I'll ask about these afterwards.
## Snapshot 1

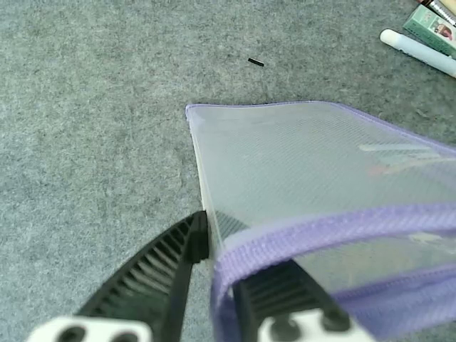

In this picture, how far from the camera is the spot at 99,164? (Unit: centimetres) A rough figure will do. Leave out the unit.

28

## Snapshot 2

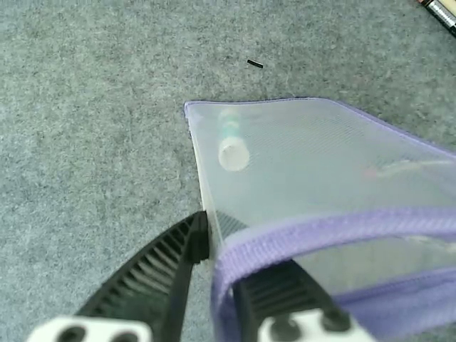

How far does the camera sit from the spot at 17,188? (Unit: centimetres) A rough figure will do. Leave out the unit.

28

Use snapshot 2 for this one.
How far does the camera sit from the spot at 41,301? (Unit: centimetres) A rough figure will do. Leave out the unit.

27

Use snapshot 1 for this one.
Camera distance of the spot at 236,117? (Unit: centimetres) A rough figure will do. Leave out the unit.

24

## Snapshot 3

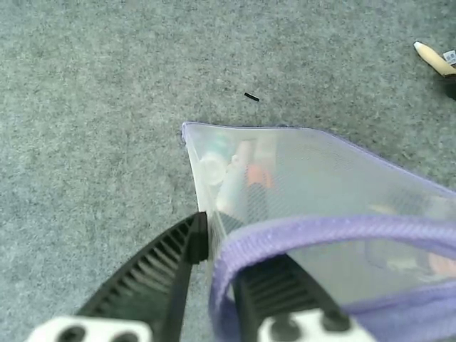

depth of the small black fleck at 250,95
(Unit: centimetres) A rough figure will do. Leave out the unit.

30

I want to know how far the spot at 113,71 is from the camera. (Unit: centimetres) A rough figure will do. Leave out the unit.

30

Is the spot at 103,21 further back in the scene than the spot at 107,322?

Yes

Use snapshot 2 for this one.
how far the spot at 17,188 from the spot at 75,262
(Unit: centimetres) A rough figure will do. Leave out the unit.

8

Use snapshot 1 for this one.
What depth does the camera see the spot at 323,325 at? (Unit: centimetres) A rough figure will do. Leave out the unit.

8

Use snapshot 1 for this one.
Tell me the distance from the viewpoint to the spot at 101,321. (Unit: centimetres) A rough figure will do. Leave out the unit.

8

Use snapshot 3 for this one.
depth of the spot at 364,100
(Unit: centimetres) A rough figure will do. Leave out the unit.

31

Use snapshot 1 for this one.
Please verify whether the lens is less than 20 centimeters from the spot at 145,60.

No

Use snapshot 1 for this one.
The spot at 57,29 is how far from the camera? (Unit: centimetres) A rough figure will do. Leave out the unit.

29

